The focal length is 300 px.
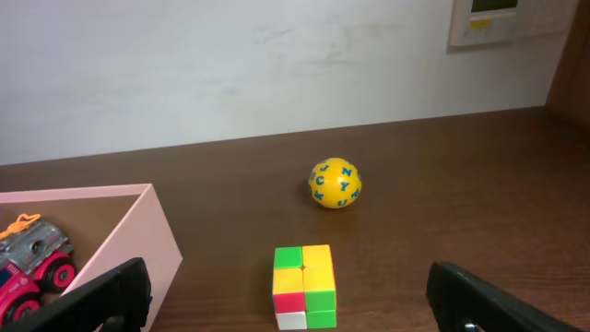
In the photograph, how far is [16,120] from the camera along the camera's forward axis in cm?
58.9

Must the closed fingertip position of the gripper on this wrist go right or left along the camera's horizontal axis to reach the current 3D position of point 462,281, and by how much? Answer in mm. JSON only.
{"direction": "right", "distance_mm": 45}

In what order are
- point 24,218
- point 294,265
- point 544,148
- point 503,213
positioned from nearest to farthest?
point 294,265 → point 24,218 → point 503,213 → point 544,148

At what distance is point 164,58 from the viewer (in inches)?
21.49

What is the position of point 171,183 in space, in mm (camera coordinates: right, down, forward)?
(-199, 30, 492)

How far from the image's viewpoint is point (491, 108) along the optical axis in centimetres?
62.8

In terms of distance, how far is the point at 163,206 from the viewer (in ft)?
1.436

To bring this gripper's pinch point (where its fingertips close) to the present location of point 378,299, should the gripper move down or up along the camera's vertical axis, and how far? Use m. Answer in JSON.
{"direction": "down", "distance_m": 0.088}

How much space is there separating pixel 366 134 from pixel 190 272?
410 millimetres

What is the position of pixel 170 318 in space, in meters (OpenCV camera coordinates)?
(-0.113, 0.143, 0.275)

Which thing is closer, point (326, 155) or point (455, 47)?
point (326, 155)

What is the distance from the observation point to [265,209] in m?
0.408

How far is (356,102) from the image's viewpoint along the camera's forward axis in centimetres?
60.7

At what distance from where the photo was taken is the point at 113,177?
20.90 inches

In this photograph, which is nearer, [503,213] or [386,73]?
[503,213]

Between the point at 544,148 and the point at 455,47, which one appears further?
the point at 455,47

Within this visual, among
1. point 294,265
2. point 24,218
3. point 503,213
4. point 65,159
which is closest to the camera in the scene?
point 294,265

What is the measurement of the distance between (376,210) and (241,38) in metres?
0.381

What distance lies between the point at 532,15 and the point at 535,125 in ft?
0.659

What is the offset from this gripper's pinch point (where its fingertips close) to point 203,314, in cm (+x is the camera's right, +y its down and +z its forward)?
(-8.2, 10.4, 18.0)

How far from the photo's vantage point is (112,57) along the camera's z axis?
540 millimetres

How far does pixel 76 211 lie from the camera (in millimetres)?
294

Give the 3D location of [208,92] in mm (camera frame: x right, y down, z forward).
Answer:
(-162, -140, 581)

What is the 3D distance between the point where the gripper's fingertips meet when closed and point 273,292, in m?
0.151

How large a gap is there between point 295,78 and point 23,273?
0.478 m

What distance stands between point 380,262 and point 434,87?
0.434m

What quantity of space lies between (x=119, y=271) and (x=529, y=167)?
533 millimetres
